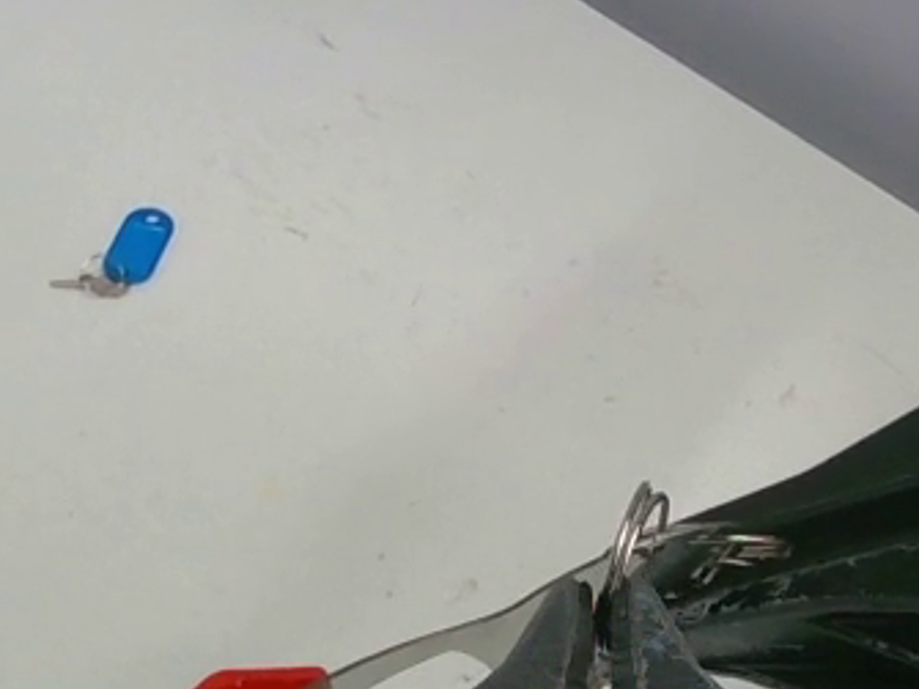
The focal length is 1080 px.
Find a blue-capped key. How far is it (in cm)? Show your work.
Position in the image: (130, 259)
Edge pixels: (89, 289), (170, 216)
Size in the image = √((170 - 89)² + (289 - 216)²) = 109 px
Physical size ≈ 5.2 cm
Distance = focal length · physical size / size in the image = 1080 · 5.2 / 109 = 51.5 cm
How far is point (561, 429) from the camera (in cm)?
51.2
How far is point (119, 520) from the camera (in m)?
0.426
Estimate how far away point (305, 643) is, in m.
0.422
